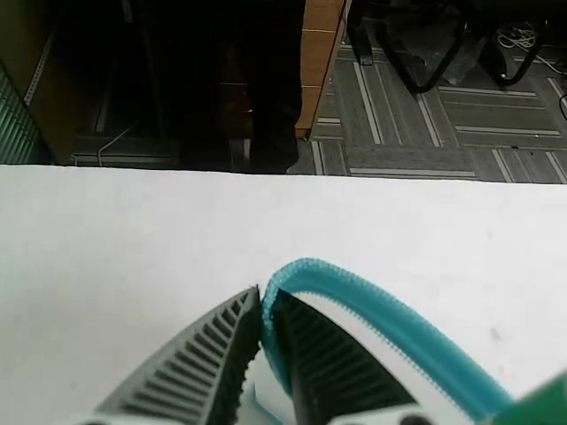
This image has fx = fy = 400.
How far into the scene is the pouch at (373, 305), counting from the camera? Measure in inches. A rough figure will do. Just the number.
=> 5
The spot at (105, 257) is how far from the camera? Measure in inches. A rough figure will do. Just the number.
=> 12
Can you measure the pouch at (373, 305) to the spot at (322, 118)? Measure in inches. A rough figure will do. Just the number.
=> 57
